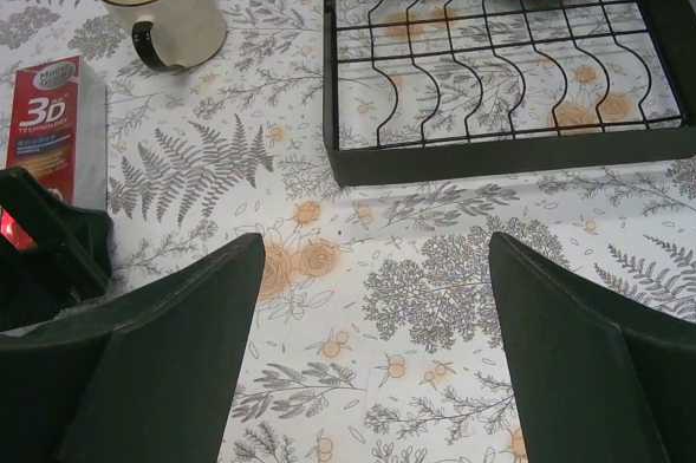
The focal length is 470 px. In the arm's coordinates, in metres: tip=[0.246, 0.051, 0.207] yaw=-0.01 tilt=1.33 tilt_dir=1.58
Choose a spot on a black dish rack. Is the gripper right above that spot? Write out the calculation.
Black dish rack: at (457, 78)
Going straight down, the gripper lands at: (395, 337)
Error right in the picture ≈ 0.058 m
Error up in the picture ≈ 0.220 m
Picture right, in the arm's axes = (cos(yaw), sin(yaw)) = (cos(-0.01), sin(-0.01)) = (1.000, -0.010)
Picture up, in the arm's axes = (-sin(yaw), cos(yaw)) = (0.010, 1.000)
Move = error right · picture right + error up · picture up = 0.058 · (1.000, -0.010) + 0.220 · (0.010, 1.000) = (0.060, 0.219) m
New position = tip + move = (0.246, 0.051) + (0.060, 0.219) = (0.306, 0.270) m
Distance to move = √(0.060² + 0.219²) = 0.227 m
Lined up (within 0.02 m)? 0.227 ≥ 0.02, so no
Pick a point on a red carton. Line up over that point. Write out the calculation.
Red carton: at (59, 117)
Going straight down, the gripper lands at: (395, 337)
Error right in the picture ≈ -0.276 m
Error up in the picture ≈ 0.168 m
Picture right, in the arm's axes = (cos(yaw), sin(yaw)) = (cos(-0.01), sin(-0.01)) = (1.000, -0.010)
Picture up, in the arm's axes = (-sin(yaw), cos(yaw)) = (0.010, 1.000)
Move = error right · picture right + error up · picture up = -0.276 · (1.000, -0.010) + 0.168 · (0.010, 1.000) = (-0.274, 0.171) m
New position = tip + move = (0.246, 0.051) + (-0.274, 0.171) = (-0.028, 0.222) m
Distance to move = √((-0.274)² + 0.171²) = 0.323 m
Lined up before the move (within 0.02 m)? 0.323 ≥ 0.02, so no
